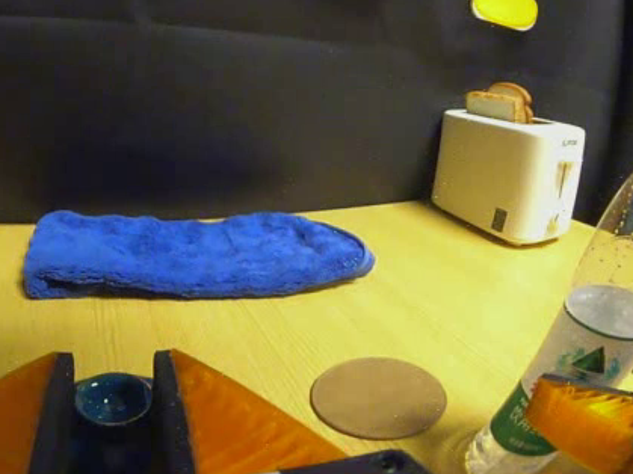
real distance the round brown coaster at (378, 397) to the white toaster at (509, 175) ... 36.6 cm.
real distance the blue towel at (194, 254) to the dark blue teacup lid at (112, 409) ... 33.8 cm.
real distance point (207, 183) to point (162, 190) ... 5.2 cm.
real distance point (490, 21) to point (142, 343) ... 59.4 cm.
